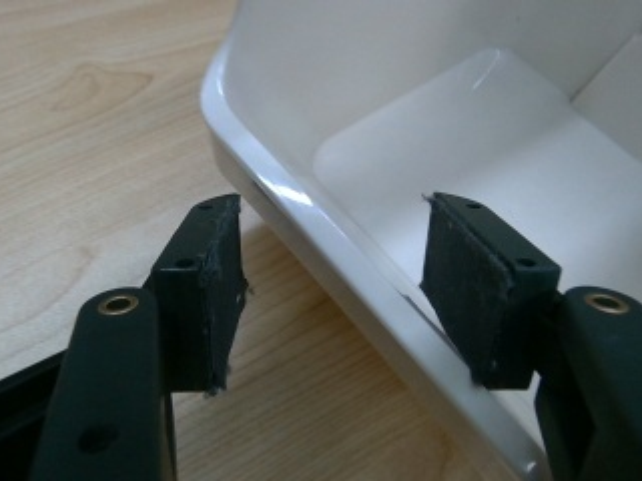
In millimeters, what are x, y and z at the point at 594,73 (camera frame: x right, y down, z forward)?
(109, -67, 177)

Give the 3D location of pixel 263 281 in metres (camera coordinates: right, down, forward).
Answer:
(-0.018, 0.013, 0.136)

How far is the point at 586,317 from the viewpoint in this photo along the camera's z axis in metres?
0.07

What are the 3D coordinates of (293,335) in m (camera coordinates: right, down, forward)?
(-0.008, 0.028, 0.130)

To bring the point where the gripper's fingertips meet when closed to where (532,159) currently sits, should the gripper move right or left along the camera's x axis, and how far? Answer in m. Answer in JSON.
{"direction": "right", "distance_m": 0.076}

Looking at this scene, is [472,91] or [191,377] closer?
[191,377]

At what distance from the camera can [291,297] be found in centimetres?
13.5

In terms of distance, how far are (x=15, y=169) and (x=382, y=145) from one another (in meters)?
0.13

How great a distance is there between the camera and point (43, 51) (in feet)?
0.54

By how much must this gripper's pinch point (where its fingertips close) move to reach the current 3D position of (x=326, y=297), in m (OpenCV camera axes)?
(-0.004, 0.016, 0.026)

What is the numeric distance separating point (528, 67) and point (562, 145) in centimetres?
4.2

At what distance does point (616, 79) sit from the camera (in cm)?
16.9

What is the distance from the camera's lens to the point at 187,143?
0.16 metres

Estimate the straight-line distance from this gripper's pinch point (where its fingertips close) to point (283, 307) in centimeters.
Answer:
3.3

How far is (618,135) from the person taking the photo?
178 mm

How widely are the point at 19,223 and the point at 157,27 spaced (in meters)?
0.10

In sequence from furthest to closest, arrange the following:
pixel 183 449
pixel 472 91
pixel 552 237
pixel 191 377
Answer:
pixel 472 91 > pixel 552 237 > pixel 183 449 > pixel 191 377

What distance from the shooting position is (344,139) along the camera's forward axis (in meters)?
0.16

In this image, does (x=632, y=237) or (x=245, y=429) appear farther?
(x=632, y=237)

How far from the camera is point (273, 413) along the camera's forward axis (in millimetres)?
119

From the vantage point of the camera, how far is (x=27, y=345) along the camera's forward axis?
0.12 m

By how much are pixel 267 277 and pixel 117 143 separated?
0.242 feet

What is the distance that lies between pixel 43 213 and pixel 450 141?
146 mm

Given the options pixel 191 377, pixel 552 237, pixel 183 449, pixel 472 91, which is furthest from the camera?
pixel 472 91

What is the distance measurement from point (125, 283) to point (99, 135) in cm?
5.9

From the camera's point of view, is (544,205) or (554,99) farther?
(554,99)

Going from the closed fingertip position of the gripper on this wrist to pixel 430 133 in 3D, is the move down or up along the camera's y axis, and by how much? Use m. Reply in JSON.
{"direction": "up", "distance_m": 0.044}
